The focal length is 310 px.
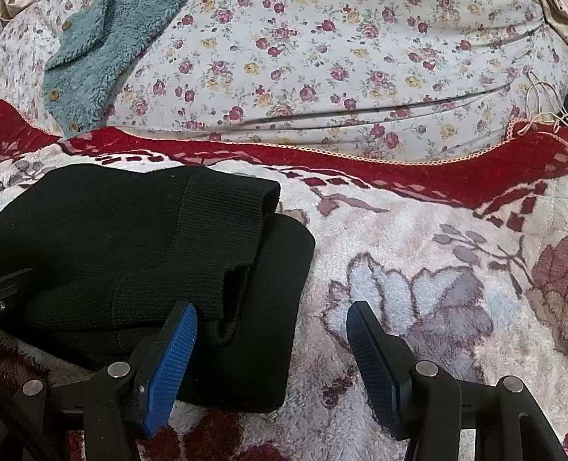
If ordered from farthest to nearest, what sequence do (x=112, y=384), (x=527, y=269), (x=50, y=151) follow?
(x=50, y=151) → (x=527, y=269) → (x=112, y=384)

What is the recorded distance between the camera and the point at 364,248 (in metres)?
0.235

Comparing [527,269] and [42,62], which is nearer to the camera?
[527,269]

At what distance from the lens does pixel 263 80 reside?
1.486 ft

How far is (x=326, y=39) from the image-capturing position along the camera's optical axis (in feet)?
1.478

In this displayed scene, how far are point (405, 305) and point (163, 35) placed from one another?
23.24 inches

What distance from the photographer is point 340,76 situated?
43.9cm

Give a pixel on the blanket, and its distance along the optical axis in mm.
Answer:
(440,274), 217 mm

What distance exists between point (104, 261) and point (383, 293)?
0.575ft

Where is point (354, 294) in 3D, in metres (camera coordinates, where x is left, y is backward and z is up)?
(-0.046, -0.196, -0.042)

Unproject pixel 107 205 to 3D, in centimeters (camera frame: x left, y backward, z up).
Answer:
(11.6, -18.2, 1.6)

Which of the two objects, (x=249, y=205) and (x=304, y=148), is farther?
(x=304, y=148)

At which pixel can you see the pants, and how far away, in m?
(143,254), 0.160 m

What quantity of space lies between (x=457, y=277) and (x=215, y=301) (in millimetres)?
187

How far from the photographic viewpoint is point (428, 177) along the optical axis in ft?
1.372

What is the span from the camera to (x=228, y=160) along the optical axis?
0.357 m

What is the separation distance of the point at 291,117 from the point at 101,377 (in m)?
0.449

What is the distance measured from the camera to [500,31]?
393 mm

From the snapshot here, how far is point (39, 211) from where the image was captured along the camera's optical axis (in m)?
0.176
